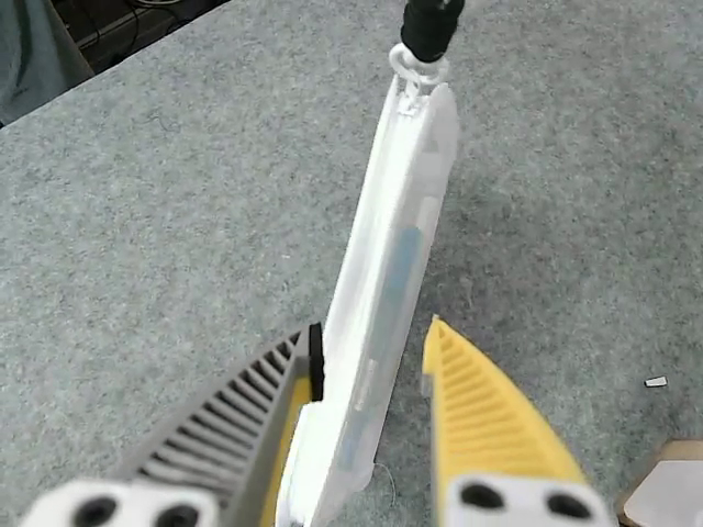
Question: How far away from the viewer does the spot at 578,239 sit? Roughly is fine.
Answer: 37 cm.

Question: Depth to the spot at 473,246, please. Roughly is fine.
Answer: 38 cm.

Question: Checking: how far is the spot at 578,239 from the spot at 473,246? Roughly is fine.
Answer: 8 cm.

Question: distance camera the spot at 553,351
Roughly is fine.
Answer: 34 cm.

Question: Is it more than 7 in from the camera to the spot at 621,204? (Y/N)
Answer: Y.

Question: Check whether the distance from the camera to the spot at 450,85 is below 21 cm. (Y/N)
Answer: N.

